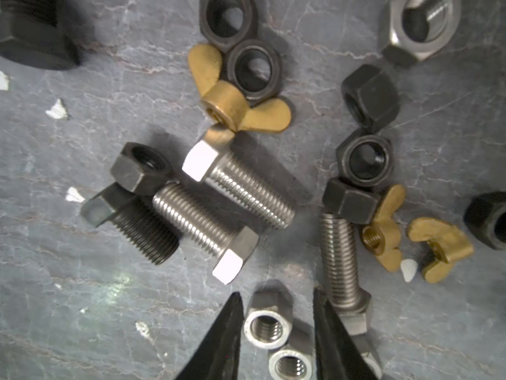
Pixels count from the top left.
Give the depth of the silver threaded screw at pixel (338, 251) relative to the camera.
Approximately 3.8 inches.
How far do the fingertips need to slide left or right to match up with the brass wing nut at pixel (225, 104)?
Left 0.9 inches.
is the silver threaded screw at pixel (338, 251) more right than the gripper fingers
Yes.
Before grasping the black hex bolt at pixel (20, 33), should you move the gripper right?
No.
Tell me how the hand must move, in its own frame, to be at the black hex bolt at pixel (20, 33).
Left 3.9 inches / up 3.9 inches / forward 1.2 inches.
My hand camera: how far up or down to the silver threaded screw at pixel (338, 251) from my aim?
Up 0.8 inches.
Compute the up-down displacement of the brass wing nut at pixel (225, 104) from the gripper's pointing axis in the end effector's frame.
Up 3.0 inches.
